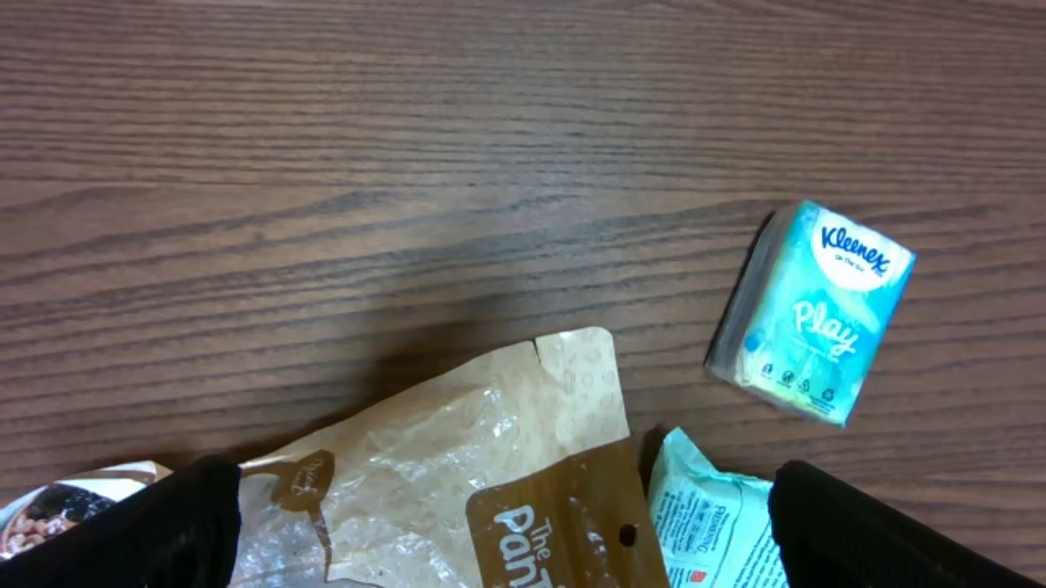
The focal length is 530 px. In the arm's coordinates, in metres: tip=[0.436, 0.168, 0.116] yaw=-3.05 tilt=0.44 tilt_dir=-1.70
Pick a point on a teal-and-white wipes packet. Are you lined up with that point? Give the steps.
Teal-and-white wipes packet: pixel (829, 270)
Where the gripper would land: (493, 394)
Gap right in the image ≈ 0.125 m
Gap up in the image ≈ 0.043 m
Image right, in the arm's axes = (cos(yaw), sin(yaw)) = (cos(-3.05), sin(-3.05)) = (-0.996, -0.091)
Image up, in the arm's axes = (-sin(yaw), cos(yaw)) = (0.091, -0.996)
Move = gap right × image right + gap up × image up = 0.125 × (-0.996, -0.091) + 0.043 × (0.091, -0.996) = (-0.121, -0.054) m
Goal = tip + move = (0.436, 0.168) + (-0.121, -0.054) = (0.315, 0.114) m
Length of the move = √((-0.121)² + (-0.054)²) = 0.133 m
Lined up (within 0.02 m)? 0.133 ≥ 0.02, so no
